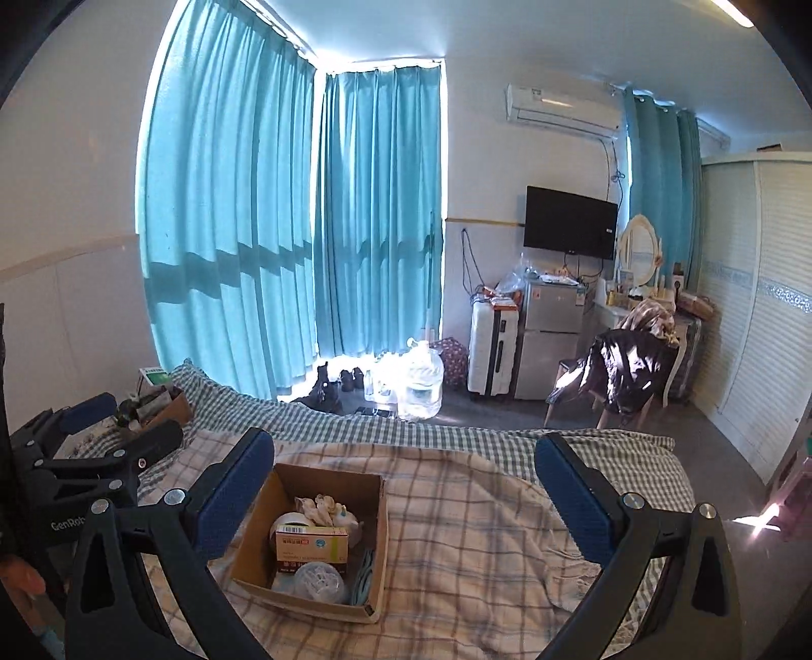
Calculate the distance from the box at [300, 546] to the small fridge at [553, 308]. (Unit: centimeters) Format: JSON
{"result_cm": 186}
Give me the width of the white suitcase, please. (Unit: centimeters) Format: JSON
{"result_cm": 29}
